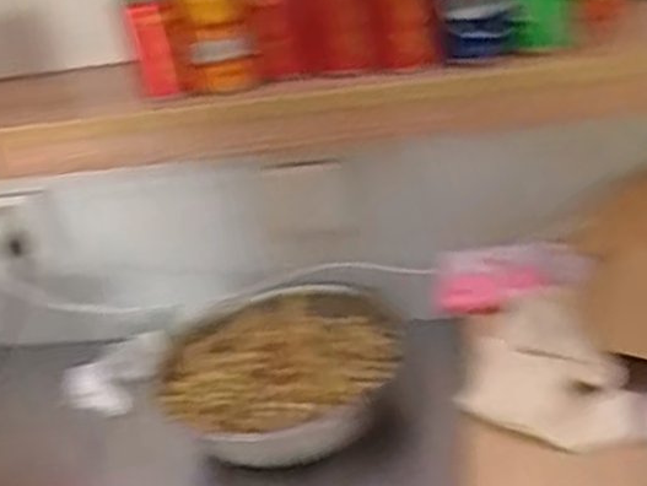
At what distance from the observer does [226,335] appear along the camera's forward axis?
919 millimetres

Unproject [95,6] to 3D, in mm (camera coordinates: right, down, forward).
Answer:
(-270, -280, 1055)

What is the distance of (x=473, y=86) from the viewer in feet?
2.98

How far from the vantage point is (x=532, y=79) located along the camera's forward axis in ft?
2.93

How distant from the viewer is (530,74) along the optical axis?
88.9cm

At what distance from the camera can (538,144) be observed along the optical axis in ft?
3.06

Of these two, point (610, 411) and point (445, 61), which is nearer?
point (610, 411)

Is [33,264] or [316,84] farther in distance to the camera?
[33,264]

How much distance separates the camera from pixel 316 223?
1045mm

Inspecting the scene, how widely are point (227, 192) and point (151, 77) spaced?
0.499ft

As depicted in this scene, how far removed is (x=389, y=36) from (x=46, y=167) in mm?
402

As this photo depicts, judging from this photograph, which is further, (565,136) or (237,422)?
(565,136)

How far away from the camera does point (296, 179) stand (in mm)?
1001

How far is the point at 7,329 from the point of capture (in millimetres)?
1134

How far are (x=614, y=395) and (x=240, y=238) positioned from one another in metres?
0.52

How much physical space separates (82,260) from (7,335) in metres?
0.16

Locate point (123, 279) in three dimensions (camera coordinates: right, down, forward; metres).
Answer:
(-0.248, 0.045, 1.098)

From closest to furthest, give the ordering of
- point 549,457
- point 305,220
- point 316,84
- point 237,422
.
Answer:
point 549,457
point 237,422
point 316,84
point 305,220

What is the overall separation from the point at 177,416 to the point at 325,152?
0.33 metres

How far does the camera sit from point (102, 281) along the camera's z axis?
1.10m

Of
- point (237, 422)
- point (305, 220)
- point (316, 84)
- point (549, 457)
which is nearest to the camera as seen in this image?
point (549, 457)

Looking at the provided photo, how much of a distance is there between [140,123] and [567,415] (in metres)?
0.54

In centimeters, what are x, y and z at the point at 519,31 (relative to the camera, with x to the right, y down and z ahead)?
(19.6, -21.1, 86.9)
